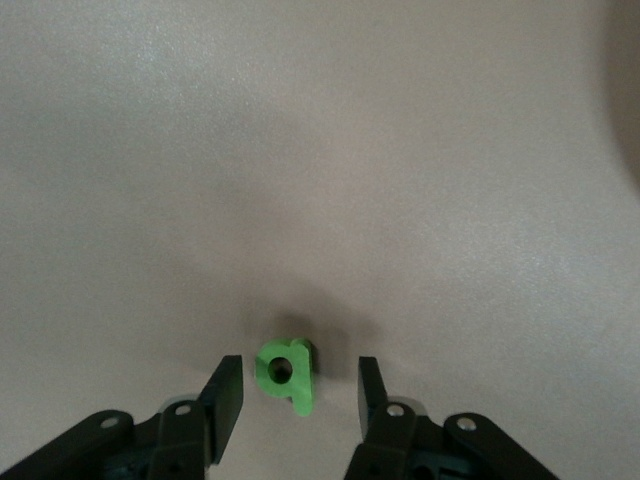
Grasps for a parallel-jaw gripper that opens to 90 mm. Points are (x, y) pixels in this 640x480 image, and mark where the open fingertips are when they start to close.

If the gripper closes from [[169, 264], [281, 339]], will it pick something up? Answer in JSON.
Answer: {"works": false, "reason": "finger_hits_object"}

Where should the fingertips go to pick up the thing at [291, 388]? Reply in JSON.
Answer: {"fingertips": [[235, 372], [338, 370]]}

